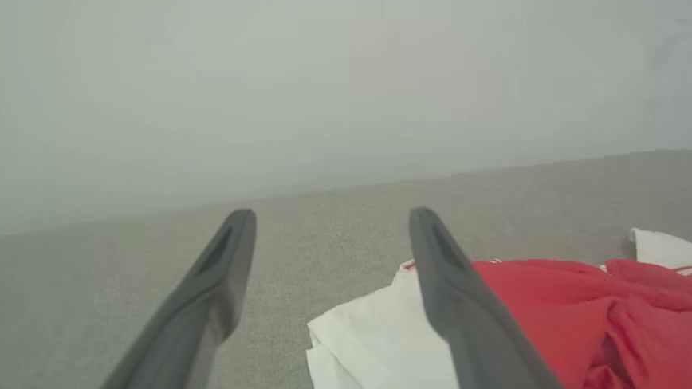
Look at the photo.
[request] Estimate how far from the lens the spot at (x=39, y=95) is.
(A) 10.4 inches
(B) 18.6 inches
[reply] B
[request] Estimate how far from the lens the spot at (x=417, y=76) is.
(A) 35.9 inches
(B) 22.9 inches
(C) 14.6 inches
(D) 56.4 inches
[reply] B
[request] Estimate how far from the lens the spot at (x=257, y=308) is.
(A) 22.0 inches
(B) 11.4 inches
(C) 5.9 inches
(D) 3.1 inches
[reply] B
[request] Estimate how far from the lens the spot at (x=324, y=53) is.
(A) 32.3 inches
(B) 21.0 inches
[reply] B
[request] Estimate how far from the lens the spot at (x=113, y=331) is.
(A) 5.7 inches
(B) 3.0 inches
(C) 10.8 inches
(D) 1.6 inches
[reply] C
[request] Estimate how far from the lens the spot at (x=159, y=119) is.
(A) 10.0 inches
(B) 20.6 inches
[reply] B
